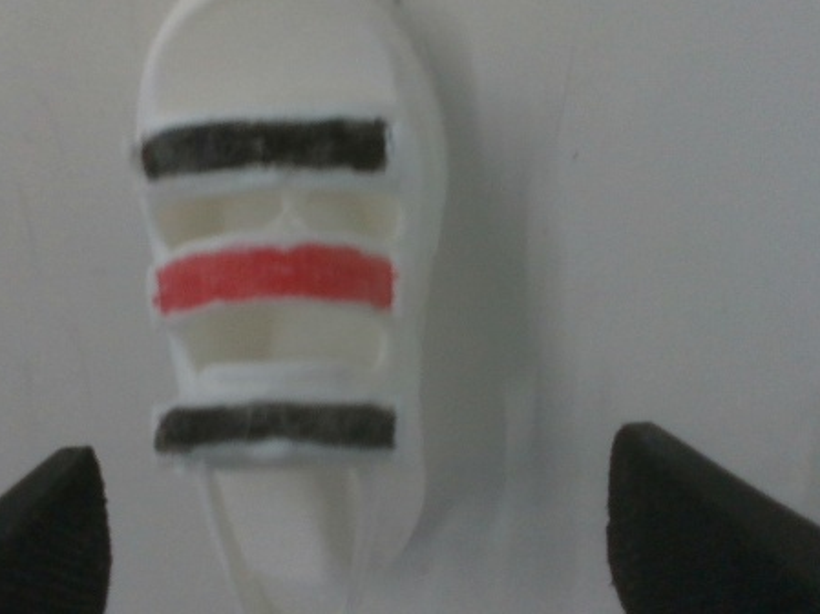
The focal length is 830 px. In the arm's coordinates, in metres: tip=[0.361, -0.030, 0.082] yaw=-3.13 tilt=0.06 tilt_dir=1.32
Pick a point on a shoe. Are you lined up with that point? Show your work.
Shoe: pixel (278, 304)
Spot straight below the gripper: (366, 427)
Error right in the picture ≈ -0.014 m
Error up in the picture ≈ 0.020 m
Picture right, in the arm's axes = (cos(yaw), sin(yaw)) = (cos(-3.13), sin(-3.13)) = (-1.000, -0.012)
Picture up, in the arm's axes = (-sin(yaw), cos(yaw)) = (0.012, -1.000)
Move = error right * picture right + error up * picture up = -0.014 * (-1.000, -0.012) + 0.020 * (0.012, -1.000) = (0.014, -0.020) m
New position = tip + move = (0.361, -0.030) + (0.014, -0.020) = (0.375, -0.050) m
Length of the move = sqrt(0.014^2 + (-0.020)^2) = 0.024 m
Lined up (within 0.02 m)? 0.024 >= 0.02, so no
